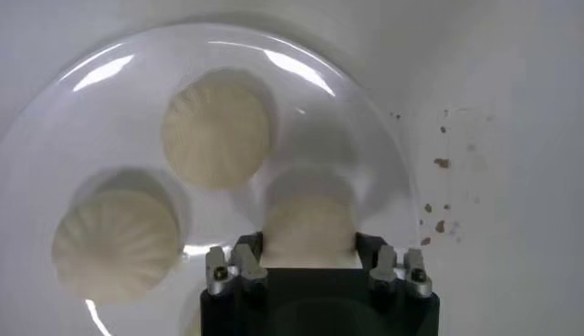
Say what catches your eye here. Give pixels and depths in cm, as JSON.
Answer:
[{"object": "white plate", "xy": [365, 137], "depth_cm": 24.7}]

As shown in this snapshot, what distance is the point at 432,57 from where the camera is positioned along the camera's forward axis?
0.864ft

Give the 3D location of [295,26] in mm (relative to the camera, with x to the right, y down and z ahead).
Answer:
(0, -120, 250)

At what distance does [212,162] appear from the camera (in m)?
0.227

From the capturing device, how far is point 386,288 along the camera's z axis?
0.148m

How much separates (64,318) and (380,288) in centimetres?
23.5

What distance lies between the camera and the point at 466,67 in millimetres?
266

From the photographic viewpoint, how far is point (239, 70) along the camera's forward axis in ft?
0.774

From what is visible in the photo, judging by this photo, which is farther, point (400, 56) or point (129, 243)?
point (400, 56)

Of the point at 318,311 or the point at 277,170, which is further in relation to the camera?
the point at 277,170

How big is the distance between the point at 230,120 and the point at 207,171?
4.2 centimetres

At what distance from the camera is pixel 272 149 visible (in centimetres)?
24.5

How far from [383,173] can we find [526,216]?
0.147m

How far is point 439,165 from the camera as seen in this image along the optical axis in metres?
0.264

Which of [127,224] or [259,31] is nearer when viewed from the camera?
[127,224]

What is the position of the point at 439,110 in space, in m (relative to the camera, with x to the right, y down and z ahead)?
(0.128, -0.053, 0.264)

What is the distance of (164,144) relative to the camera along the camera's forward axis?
0.230 meters

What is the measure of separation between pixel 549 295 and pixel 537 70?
207 mm
